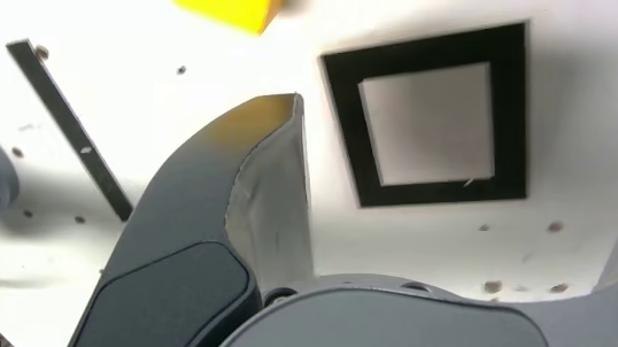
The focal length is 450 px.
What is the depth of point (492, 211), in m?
0.263
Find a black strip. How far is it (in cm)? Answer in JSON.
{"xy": [496, 46], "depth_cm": 20.7}
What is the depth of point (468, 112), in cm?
23.0
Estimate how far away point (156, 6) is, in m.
0.234
